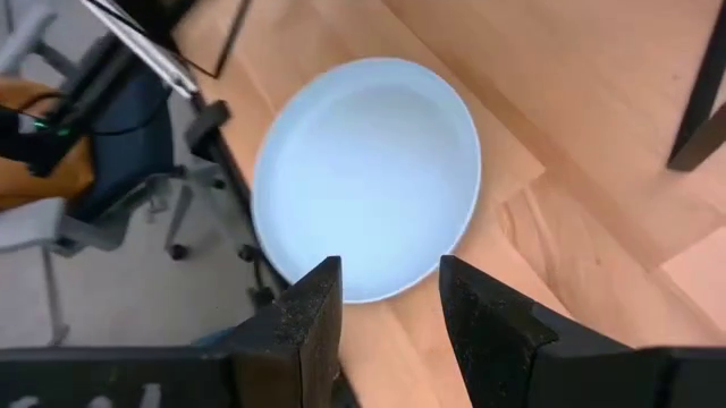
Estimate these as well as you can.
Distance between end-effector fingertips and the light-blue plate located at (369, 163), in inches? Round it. approx. 7 inches
